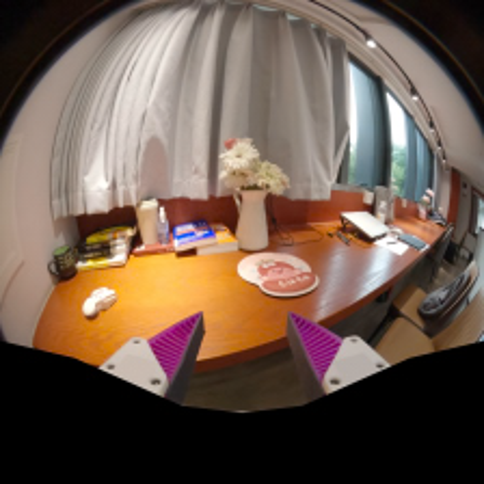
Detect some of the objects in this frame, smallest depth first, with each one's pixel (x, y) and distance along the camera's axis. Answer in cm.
beige cylindrical container: [145, 210]; 58.8 cm
clear plastic bottle: [163, 230]; 62.4 cm
blue book: [186, 236]; 65.6 cm
white flower vase: [251, 234]; 66.3 cm
silver laptop: [368, 223]; 88.9 cm
clear plastic bottle: [381, 212]; 100.4 cm

